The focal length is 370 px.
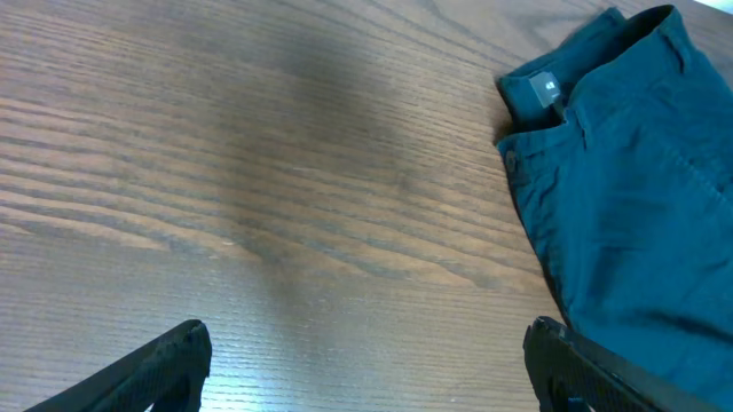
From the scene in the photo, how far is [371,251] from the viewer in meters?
0.276

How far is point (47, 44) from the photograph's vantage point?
24.5 centimetres

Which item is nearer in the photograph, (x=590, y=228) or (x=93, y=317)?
(x=93, y=317)

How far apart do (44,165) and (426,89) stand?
0.903 ft

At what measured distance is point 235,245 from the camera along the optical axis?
25.1 centimetres

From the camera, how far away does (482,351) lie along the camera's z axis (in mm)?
284

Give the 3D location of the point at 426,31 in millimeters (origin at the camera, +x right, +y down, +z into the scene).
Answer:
(49, -154, 324)

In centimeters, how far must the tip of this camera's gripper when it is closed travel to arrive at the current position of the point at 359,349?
17.8

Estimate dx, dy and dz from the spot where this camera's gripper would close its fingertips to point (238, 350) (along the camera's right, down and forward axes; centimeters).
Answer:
(-8.4, 6.0, 14.5)

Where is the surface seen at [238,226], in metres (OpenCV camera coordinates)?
(-0.090, 0.013, 0.254)

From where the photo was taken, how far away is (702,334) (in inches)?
13.21

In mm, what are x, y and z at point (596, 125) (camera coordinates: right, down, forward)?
(201, -73, 329)

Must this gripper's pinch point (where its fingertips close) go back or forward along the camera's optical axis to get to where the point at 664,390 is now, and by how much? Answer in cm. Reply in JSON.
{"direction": "back", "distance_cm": 3.1}

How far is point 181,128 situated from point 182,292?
0.111 metres

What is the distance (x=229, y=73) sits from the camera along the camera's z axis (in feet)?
0.894

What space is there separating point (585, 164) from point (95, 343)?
0.389 m

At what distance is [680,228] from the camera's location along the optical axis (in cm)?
34.5

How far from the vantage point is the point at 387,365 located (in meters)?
0.263

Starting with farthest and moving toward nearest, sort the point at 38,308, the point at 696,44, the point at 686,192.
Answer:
the point at 696,44, the point at 686,192, the point at 38,308

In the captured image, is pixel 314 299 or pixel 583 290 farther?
pixel 583 290

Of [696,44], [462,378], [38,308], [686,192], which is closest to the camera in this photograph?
[38,308]

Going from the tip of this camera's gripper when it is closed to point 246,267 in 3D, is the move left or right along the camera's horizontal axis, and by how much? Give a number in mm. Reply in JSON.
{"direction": "left", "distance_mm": 82}

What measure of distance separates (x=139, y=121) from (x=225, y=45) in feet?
0.274

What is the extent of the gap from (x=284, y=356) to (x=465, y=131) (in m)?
0.225

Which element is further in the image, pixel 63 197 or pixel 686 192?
pixel 686 192

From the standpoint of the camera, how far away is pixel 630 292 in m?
0.319

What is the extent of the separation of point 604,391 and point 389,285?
212mm
